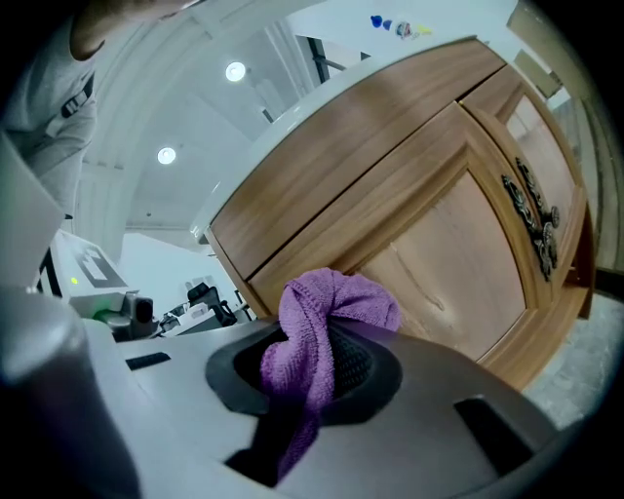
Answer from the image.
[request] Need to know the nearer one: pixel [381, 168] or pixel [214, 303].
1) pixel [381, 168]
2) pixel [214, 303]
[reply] 1
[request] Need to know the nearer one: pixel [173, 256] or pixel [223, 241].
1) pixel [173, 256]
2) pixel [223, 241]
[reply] 2
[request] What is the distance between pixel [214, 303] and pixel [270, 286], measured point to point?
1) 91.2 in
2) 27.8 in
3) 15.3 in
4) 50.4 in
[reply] 1
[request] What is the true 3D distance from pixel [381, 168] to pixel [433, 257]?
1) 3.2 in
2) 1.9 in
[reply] 1
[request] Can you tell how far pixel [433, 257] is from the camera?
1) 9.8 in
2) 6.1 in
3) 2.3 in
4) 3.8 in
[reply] 4
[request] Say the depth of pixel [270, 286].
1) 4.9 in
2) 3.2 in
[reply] 1
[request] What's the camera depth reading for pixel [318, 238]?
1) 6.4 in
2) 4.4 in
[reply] 2
